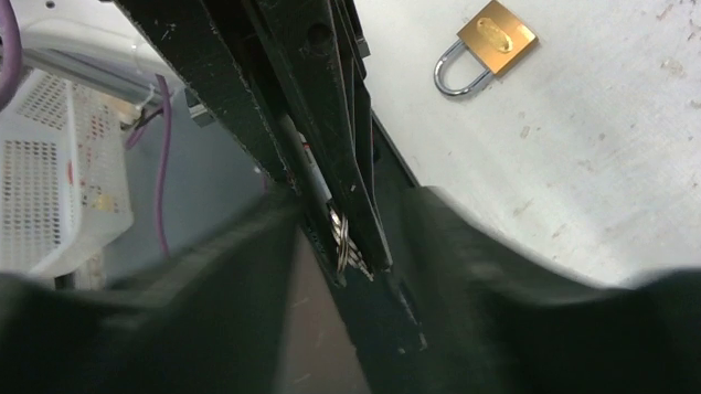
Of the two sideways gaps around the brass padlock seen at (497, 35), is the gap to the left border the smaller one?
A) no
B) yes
A
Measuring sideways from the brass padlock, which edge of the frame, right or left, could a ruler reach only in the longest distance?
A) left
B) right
A
